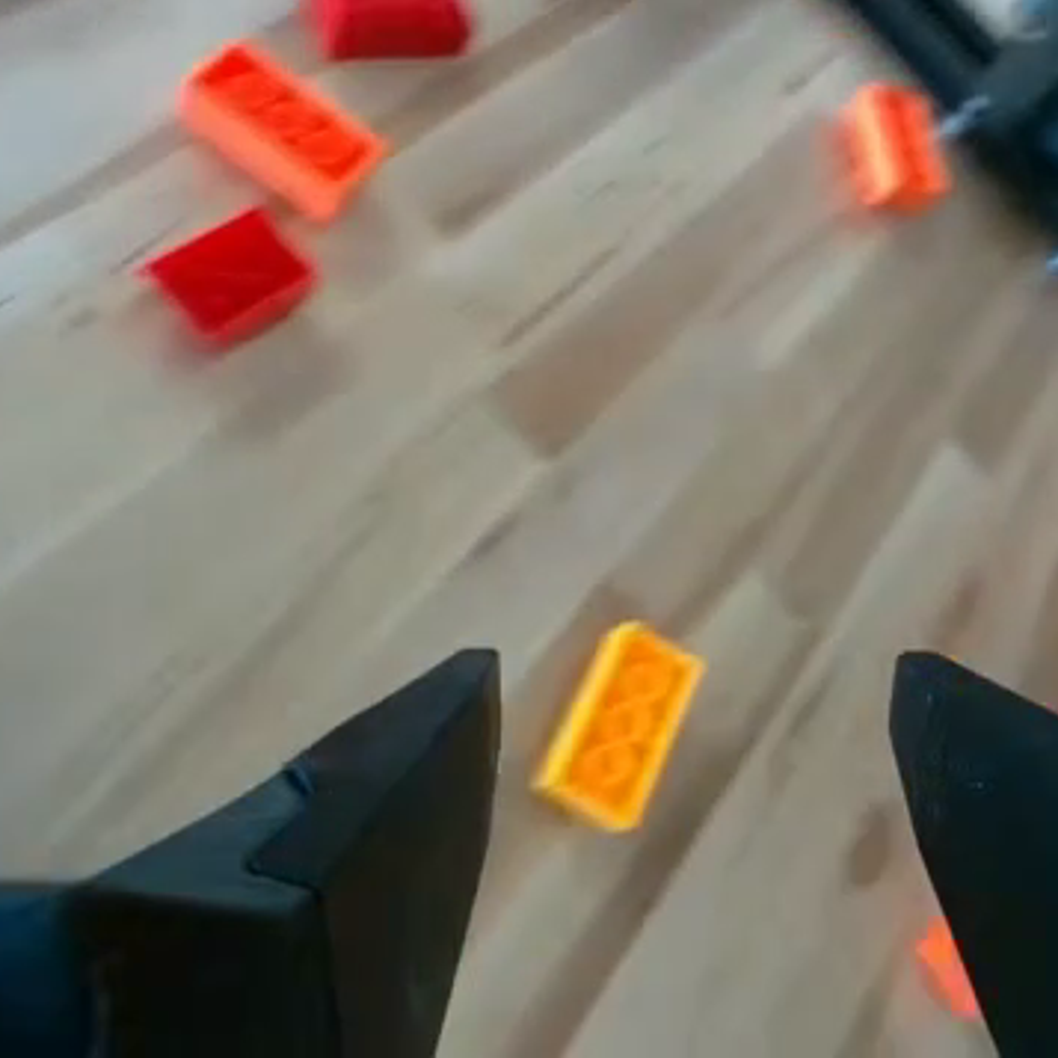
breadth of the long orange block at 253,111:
4 centimetres.
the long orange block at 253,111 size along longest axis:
7 centimetres.
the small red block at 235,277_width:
4 centimetres.
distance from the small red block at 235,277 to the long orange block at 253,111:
7 centimetres.
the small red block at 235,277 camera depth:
32 centimetres.
